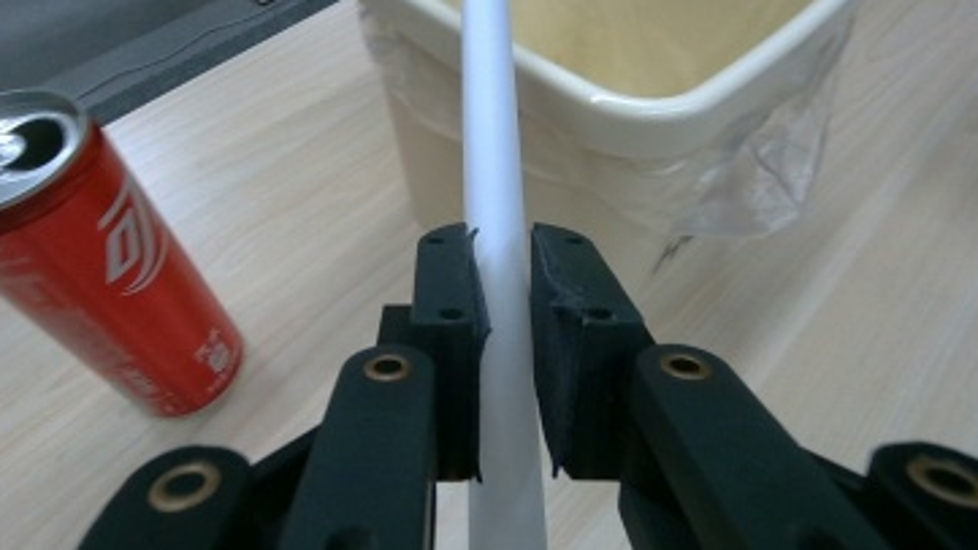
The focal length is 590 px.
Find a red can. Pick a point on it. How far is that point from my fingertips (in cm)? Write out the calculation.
Where the fingertips would meet: pixel (505, 275), depth ~ 11.4 cm
Red can: pixel (14, 188), depth ~ 16.3 cm
Ahead = object depth - fingertip depth = 16.3 - 11.4 = 4.9 cm
Right of the fingertips ~ -13.3 cm
Down from the fingertips ~ -2.1 cm
Distance = sqrt(ahead**2 + right**2 + down**2) = sqrt(4.9**2 + (-13.3)**2 + (-2.1)**2) = 14.3 cm
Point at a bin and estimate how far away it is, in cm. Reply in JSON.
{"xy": [684, 9], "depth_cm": 29.3}
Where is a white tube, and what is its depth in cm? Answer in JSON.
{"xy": [507, 524], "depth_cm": 8.3}
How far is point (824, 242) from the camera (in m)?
0.318
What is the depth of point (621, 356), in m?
0.077
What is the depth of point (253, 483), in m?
0.060
